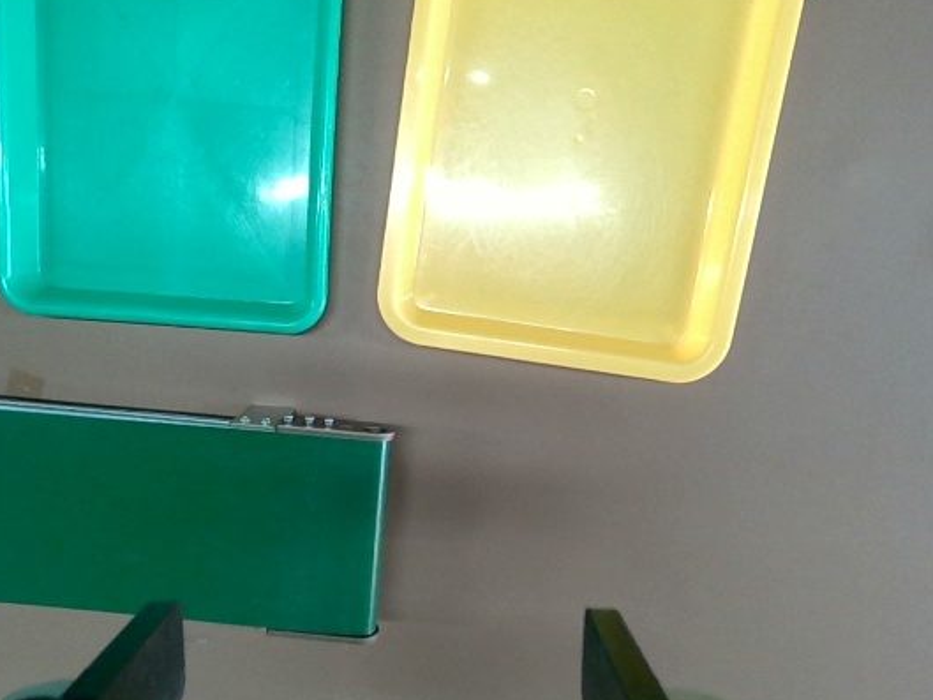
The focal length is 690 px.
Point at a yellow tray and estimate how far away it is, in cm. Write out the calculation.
Location: (593, 96)
Endpoints: (402, 119), (765, 167)
Size in pixels = √((765 − 402)² + (167 − 119)²) = 366 px
True size ≈ 26.2 cm
Distance from the camera = focal length × true size / size in pixels = 690 × 26.2 / 366 = 49.4 cm
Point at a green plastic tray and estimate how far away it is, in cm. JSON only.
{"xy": [166, 74], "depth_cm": 51.0}
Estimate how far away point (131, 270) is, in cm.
53.4
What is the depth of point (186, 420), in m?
0.488
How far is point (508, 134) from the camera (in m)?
0.510
